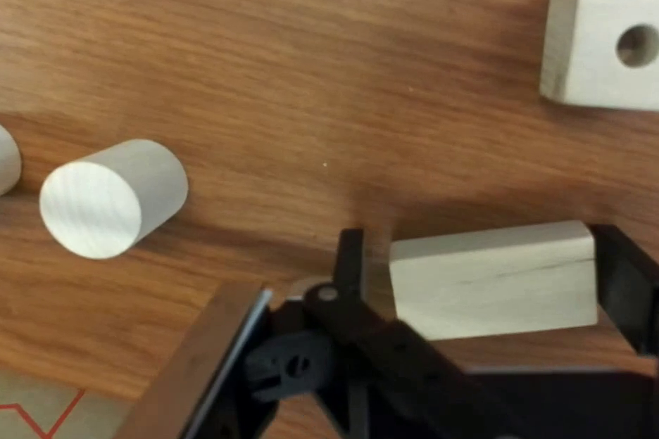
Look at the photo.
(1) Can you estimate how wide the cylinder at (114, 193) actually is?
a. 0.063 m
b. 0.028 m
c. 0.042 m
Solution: b.
